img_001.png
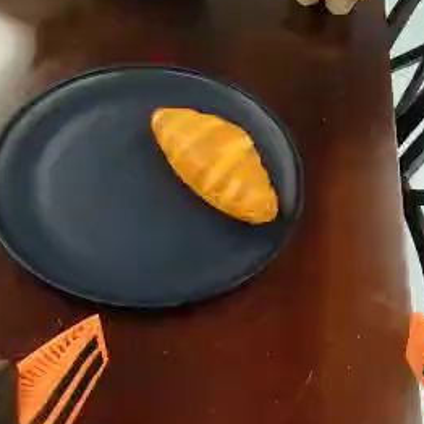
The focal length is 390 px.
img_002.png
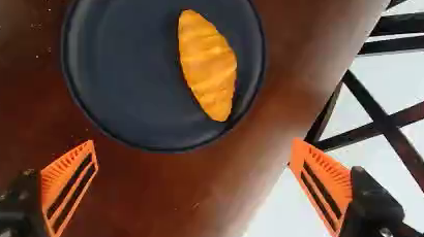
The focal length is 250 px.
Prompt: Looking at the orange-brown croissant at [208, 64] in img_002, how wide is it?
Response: 6.9 cm.

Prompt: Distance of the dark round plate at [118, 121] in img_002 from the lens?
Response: 31.6 cm.

